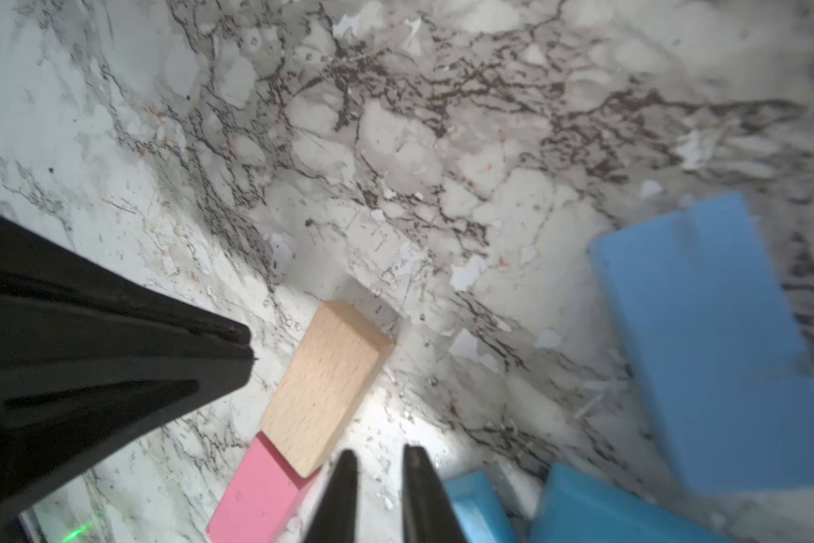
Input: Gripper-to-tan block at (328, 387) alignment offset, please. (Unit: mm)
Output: 17mm left; 2mm up
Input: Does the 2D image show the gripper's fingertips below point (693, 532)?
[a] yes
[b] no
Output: [b]
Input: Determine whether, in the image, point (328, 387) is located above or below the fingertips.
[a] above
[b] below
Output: [a]
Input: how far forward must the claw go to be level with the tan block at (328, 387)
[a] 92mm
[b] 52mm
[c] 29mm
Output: [c]
